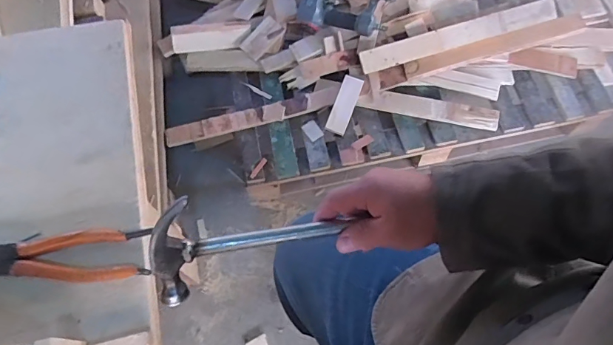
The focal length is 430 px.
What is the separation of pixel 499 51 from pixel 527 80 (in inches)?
4.25

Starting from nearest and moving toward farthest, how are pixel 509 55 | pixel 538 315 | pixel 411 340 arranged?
1. pixel 538 315
2. pixel 411 340
3. pixel 509 55

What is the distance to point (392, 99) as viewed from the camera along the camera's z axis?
108.2 centimetres

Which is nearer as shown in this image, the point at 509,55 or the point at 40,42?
the point at 40,42

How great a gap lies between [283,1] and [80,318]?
0.911 meters

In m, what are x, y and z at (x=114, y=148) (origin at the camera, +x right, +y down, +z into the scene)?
(-0.211, -0.027, 0.486)

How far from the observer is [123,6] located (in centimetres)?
116.5

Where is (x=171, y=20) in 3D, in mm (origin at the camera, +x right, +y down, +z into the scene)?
(-375, -425, 1231)

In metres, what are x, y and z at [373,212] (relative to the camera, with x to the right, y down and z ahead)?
(0.062, 0.037, 0.400)

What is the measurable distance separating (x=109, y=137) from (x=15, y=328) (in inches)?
8.15

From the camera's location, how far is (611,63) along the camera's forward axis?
1.287 meters

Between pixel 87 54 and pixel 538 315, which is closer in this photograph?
pixel 538 315

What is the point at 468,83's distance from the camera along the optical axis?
3.566ft

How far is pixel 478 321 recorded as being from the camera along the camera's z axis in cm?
39.5

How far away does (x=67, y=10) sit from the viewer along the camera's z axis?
0.957 m

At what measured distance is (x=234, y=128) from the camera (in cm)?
107.5

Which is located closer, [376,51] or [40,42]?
[40,42]

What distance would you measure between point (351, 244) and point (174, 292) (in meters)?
0.168

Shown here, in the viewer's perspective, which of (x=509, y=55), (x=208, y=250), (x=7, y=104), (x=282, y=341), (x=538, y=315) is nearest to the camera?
(x=538, y=315)

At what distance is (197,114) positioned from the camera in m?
1.220

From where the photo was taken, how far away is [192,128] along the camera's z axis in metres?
1.057

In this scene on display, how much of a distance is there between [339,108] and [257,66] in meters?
0.237

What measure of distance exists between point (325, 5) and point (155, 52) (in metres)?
0.450
